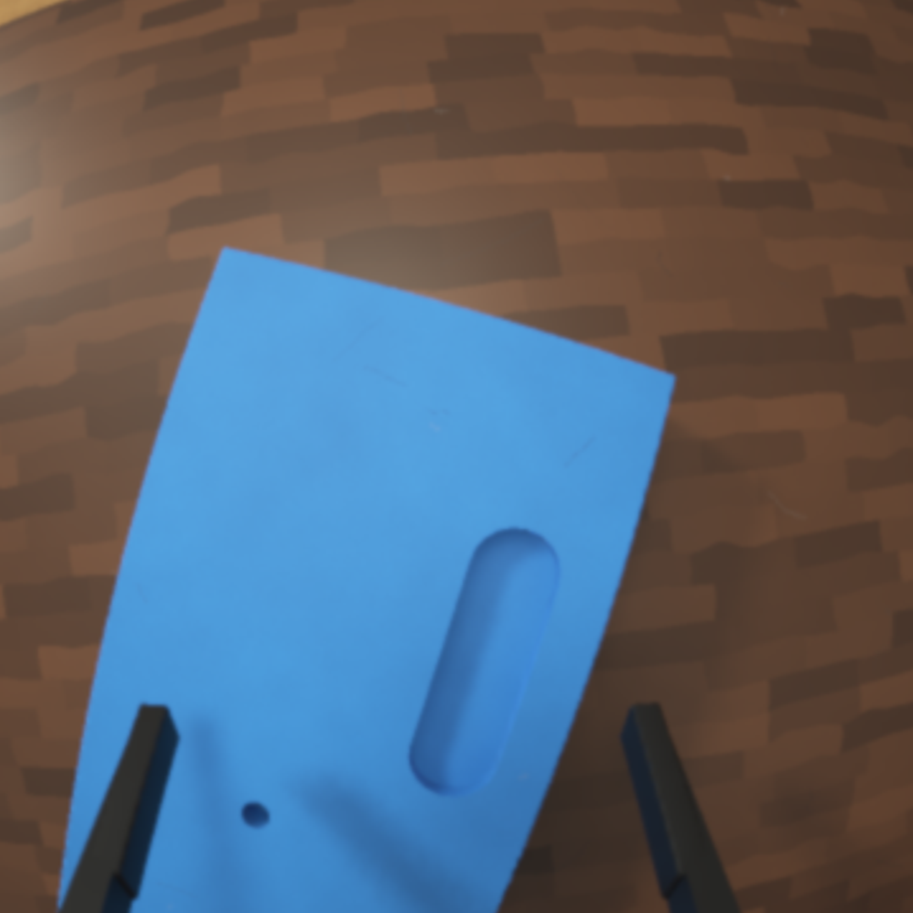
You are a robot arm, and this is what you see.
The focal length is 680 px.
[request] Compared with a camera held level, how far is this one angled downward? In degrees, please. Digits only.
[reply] 85
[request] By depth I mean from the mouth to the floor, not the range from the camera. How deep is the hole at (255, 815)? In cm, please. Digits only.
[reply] 0.9
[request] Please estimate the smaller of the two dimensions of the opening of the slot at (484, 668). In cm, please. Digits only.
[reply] 1.9
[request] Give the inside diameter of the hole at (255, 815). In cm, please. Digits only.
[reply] 0.7
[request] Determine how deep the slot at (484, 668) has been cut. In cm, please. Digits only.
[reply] 0.6
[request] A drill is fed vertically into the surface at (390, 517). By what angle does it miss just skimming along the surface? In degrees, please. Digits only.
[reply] 90
